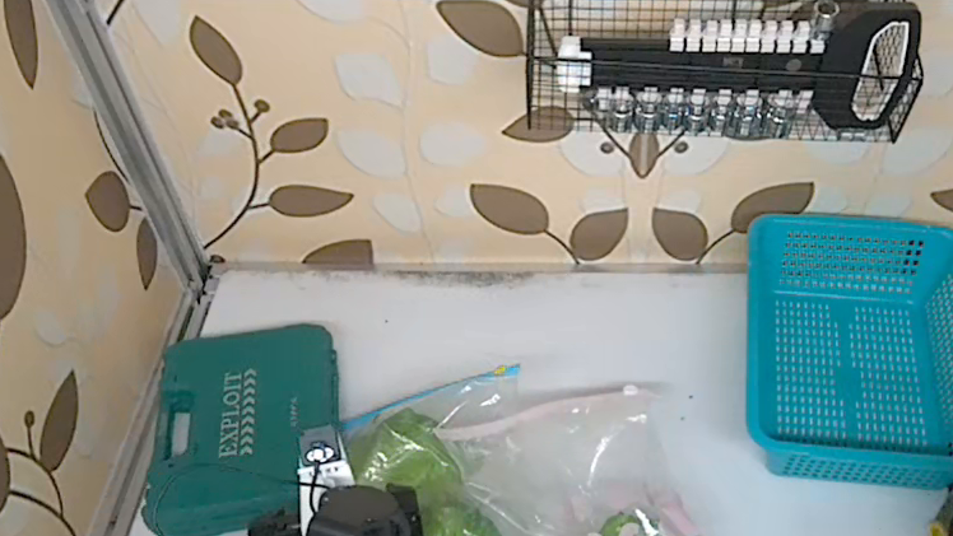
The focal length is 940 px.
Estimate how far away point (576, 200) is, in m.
1.179
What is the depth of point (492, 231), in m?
1.228
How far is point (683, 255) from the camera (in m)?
1.259
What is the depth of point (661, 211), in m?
1.197
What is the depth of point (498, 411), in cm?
95.6
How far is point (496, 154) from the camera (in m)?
1.125
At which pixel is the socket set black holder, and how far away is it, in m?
(855, 63), 0.849 m
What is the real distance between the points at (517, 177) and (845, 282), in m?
0.429
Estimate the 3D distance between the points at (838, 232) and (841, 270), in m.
0.056
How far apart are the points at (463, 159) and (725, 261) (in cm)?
36.8
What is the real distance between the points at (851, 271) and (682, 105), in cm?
39.0
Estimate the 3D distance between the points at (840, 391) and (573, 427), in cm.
33.7
